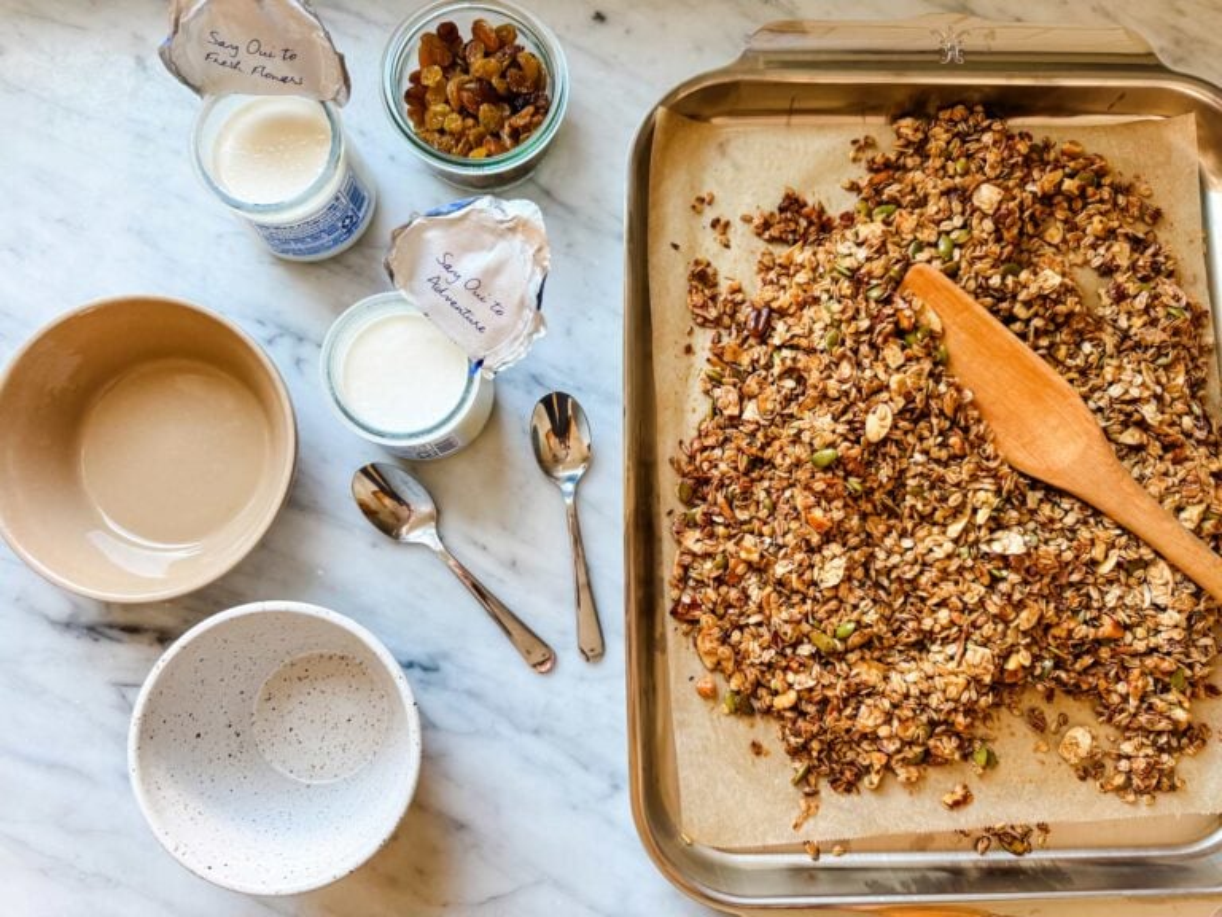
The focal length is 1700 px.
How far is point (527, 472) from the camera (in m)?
0.864
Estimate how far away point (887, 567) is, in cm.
80.4
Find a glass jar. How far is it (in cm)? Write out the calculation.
Position in the image: (303, 207)
Edge pixels: (199, 113), (360, 236)
Span in pixels = sqrt((360 - 199)**2 + (236 - 113)**2) = 203 px
Physical span ~ 9.8 cm
Depth = focal length * physical span / span in pixels = 1700 * 9.8 / 203 = 82.1 cm
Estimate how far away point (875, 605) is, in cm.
80.1
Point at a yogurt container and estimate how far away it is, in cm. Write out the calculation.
Position in the image: (439, 325)
Edge pixels: (369, 440), (522, 201)
Span in pixels = sqrt((522 - 369)**2 + (440 - 201)**2) = 284 px
Physical span ~ 13.1 cm
Depth = focal length * physical span / span in pixels = 1700 * 13.1 / 284 = 78.4 cm
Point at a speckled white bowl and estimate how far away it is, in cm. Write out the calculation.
Position in the image: (274, 749)
Edge pixels: (175, 857), (373, 637)
Span in pixels = sqrt((373 - 175)**2 + (857 - 637)**2) = 296 px
Physical span ~ 14.1 cm
Depth = focal length * physical span / span in pixels = 1700 * 14.1 / 296 = 81.0 cm
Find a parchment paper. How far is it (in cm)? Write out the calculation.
Position in the image: (713, 736)
Edge pixels: (809, 124), (917, 844)
Span in pixels = sqrt((917 - 809)**2 + (844 - 124)**2) = 728 px
Physical span ~ 35.5 cm
Depth = focal length * physical span / span in pixels = 1700 * 35.5 / 728 = 82.9 cm
